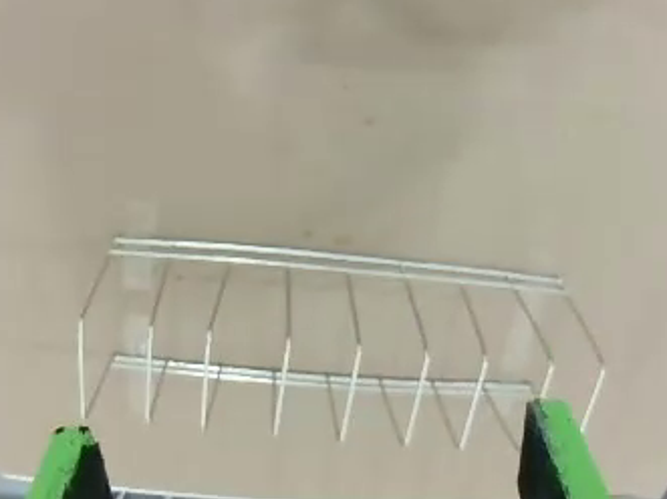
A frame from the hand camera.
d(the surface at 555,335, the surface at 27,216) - 37 cm
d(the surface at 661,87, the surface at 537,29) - 10 cm
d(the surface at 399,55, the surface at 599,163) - 15 cm
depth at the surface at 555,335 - 50 cm
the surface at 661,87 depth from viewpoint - 44 cm
